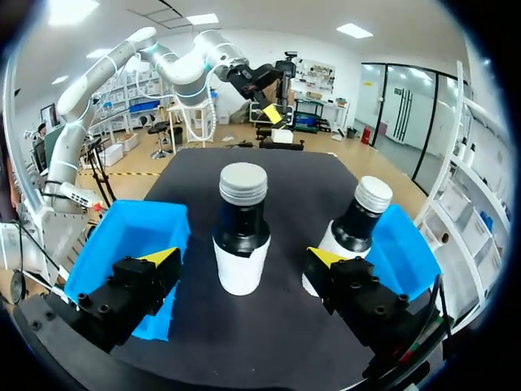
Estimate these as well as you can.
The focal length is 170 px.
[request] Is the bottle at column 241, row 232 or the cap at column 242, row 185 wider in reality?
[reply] The bottle
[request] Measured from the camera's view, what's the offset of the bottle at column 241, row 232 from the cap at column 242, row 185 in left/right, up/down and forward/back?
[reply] 0.3 cm to the left / 4.2 cm down / 2.5 cm forward
